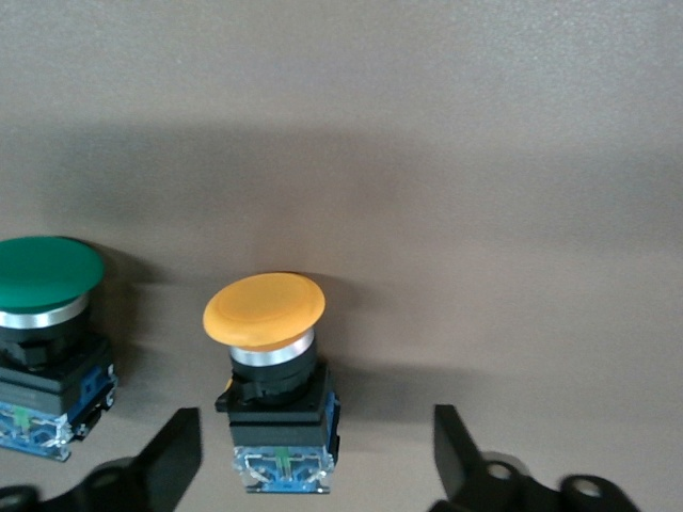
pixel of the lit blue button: Not found
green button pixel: 42,332
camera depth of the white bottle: Not found
